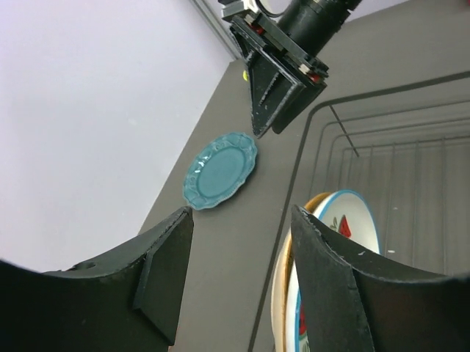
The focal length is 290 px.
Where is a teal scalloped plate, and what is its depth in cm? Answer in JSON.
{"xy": [224, 164], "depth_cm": 65.9}
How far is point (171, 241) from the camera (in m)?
0.106
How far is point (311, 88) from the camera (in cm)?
33.6
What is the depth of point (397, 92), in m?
0.493
